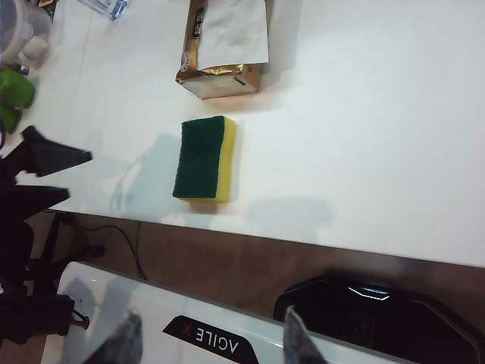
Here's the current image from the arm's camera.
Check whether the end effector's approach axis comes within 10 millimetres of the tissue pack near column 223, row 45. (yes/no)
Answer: no
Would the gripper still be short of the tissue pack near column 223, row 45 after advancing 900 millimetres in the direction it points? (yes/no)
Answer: no
